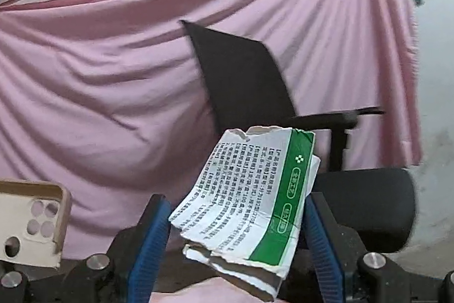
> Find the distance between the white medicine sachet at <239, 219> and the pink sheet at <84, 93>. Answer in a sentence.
The pink sheet at <84, 93> lies at a distance from the white medicine sachet at <239, 219> of about 1066 millimeters.
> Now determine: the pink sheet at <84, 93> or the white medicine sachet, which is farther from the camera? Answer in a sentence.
When the pink sheet at <84, 93> and the white medicine sachet are compared by camera distance, the farther is the pink sheet.
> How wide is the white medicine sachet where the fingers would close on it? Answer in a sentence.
The estimated width of the white medicine sachet is 46 millimeters.
